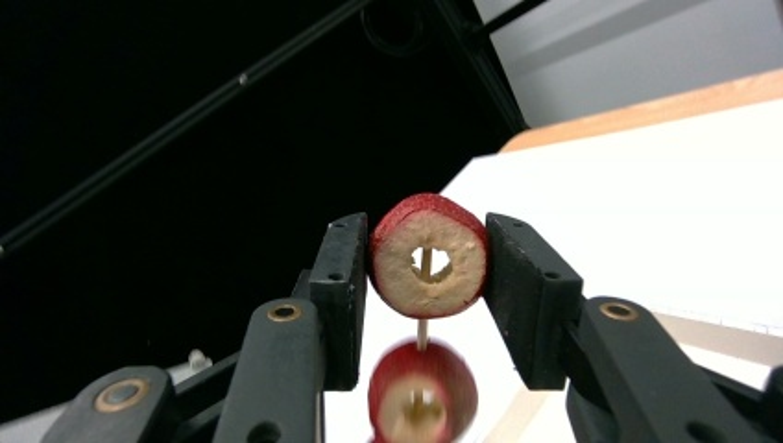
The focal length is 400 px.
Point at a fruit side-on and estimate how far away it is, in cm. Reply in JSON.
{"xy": [442, 299], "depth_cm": 9.4}
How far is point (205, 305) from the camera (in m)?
1.15
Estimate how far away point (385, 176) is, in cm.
141.1
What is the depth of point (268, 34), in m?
1.21
